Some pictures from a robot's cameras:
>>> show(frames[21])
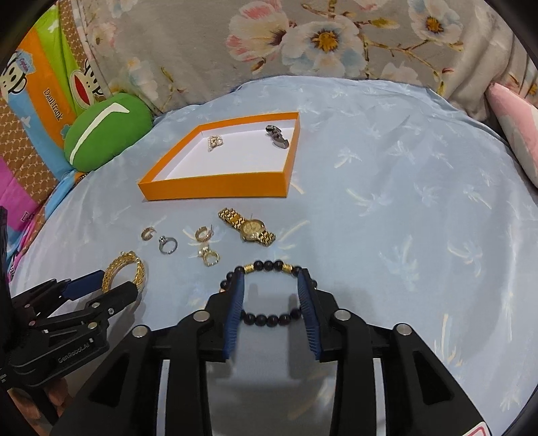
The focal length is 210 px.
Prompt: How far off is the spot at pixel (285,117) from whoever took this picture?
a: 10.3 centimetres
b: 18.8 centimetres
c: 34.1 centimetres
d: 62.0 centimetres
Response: c

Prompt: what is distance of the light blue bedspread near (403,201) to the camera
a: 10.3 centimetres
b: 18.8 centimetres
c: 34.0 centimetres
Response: b

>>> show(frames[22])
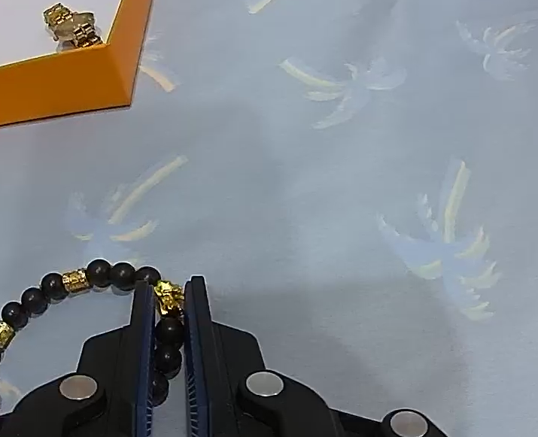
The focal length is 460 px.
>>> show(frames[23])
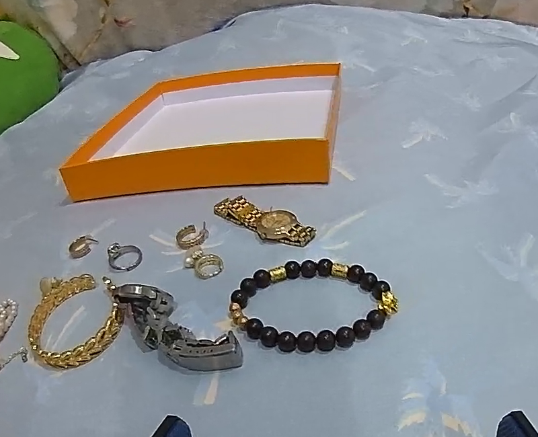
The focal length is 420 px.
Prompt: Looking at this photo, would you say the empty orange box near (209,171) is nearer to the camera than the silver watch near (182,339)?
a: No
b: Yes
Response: a

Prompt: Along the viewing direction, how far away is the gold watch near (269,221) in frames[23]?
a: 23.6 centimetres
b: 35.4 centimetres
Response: a

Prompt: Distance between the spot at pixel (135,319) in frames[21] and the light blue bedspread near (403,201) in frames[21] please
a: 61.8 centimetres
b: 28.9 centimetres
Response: b

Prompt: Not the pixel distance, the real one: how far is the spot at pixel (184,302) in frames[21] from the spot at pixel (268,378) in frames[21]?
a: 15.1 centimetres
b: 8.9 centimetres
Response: b

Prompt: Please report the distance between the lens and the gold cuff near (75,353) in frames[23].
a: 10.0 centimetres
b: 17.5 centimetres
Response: b

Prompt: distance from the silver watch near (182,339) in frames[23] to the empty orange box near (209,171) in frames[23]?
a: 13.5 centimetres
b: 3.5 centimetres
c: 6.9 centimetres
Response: a

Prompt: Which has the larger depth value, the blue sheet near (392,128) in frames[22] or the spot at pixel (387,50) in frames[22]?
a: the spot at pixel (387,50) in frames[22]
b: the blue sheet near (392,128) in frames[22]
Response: a

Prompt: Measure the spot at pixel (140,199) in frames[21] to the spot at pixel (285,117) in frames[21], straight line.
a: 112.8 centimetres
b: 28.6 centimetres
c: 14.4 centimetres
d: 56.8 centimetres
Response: b

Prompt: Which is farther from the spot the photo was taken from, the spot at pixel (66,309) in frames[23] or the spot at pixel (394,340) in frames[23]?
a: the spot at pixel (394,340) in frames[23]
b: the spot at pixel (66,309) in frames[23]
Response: b

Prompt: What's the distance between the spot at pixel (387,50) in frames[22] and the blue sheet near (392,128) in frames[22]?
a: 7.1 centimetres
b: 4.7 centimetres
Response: b

